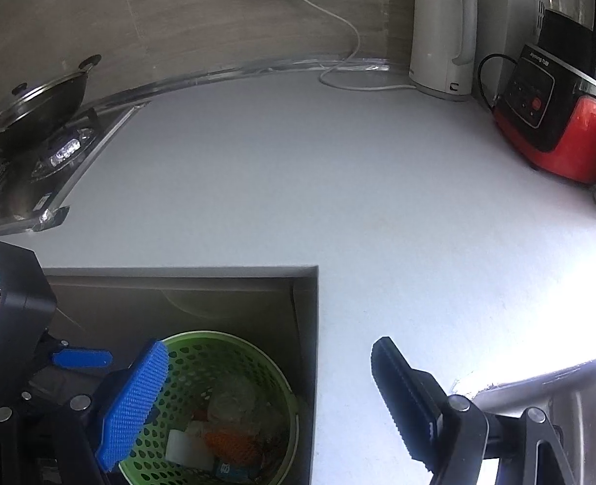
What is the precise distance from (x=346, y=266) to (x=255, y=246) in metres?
0.090

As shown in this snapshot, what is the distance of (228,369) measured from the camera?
476 millimetres

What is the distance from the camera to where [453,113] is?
48.1cm

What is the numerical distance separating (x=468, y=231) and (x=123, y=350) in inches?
25.73

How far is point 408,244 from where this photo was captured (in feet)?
0.920

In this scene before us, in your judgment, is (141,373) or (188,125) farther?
(188,125)

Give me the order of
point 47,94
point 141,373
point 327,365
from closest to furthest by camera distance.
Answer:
point 141,373
point 327,365
point 47,94

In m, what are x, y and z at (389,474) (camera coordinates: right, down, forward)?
(0.067, 0.153, 0.152)

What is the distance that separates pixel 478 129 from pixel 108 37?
0.877 m

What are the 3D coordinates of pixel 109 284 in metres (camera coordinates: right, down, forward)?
(-0.247, 0.053, 0.338)

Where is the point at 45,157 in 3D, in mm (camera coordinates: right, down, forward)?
(-546, -203, 467)

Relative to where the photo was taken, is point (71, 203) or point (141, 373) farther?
point (71, 203)

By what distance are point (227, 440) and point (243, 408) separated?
2.68 inches

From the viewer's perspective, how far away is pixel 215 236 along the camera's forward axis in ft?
0.995

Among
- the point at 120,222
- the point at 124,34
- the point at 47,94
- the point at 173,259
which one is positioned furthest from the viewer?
the point at 124,34

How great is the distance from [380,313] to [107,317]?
1.418 feet

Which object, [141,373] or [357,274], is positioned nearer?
[141,373]

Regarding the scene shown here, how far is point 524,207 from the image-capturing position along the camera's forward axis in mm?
308

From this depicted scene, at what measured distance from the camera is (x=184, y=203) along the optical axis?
1.133ft

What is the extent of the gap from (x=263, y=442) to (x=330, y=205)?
1.331ft

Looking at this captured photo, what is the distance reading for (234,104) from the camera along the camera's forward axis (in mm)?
538

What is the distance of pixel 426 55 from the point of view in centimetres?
48.6

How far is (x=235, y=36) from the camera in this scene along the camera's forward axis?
1.926 ft
